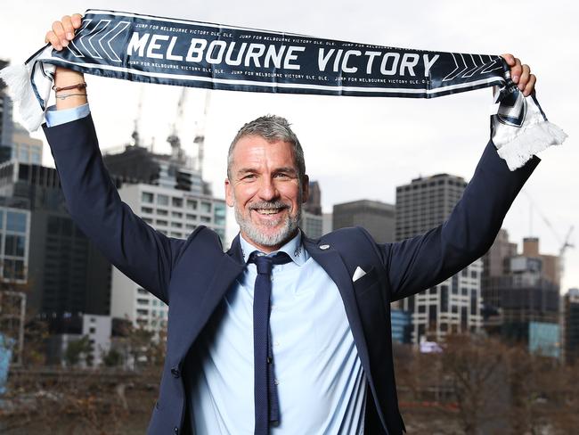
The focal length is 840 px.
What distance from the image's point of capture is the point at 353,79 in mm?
3490

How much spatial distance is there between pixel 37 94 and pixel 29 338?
41.1 metres

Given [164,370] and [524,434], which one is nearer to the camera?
[164,370]

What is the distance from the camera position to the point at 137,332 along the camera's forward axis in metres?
63.2

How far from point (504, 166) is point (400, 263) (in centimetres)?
56

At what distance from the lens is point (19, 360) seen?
33.7 meters

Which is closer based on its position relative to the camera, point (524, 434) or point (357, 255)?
point (357, 255)

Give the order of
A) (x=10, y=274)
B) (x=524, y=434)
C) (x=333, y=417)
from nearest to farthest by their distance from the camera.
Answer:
(x=333, y=417), (x=10, y=274), (x=524, y=434)

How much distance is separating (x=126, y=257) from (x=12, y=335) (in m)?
27.5

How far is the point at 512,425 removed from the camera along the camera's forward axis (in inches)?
1801

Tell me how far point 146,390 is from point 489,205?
4725 centimetres

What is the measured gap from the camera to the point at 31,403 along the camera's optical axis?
30719 millimetres

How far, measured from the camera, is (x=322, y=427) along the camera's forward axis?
9.99 feet

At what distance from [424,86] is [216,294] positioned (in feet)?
4.16

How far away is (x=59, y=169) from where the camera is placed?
3100 millimetres

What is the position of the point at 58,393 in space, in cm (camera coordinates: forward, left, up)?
(2888, 799, -608)

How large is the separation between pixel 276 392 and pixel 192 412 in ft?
1.11

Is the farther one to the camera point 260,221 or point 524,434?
point 524,434

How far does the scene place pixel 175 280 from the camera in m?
3.25

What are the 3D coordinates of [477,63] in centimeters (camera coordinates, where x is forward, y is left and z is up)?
(353, -79, 65)

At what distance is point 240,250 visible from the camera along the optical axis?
11.0 feet

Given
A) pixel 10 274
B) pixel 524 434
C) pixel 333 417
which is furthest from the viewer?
pixel 524 434

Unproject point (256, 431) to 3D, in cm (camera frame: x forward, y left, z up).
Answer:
(300, 12, -77)
